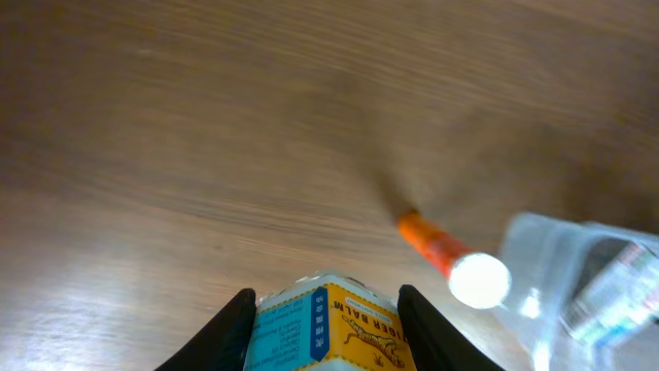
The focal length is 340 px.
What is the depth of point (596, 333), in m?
0.34
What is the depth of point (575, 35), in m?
0.33
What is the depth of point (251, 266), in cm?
33.7
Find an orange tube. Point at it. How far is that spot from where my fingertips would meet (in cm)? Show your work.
Where the fingertips would meet: pixel (327, 304), depth ≈ 9.5 cm
Orange tube: pixel (443, 250), depth ≈ 23.8 cm
Forward = object depth - fingertip depth = 23.8 - 9.5 = 14.3 cm
Right of the fingertips ≈ 8.1 cm
Down from the fingertips ≈ 1.3 cm
Straight-line distance = √(forward² + right² + down²) = √(14.3² + 8.1² + 1.3²) = 16.5 cm
